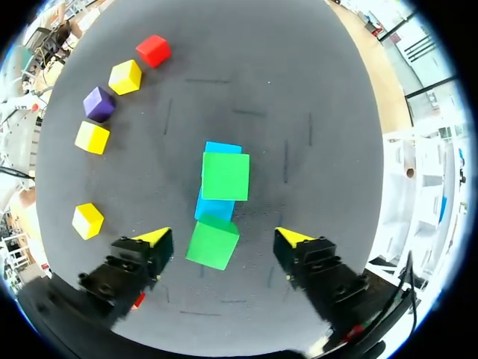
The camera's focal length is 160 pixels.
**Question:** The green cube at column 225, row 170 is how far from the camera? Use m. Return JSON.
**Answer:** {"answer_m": 0.099}

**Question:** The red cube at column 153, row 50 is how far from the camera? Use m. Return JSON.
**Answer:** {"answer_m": 0.125}

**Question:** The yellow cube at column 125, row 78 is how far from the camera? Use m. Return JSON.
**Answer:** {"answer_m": 0.121}

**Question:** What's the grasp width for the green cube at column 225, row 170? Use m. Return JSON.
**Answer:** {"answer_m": 0.029}

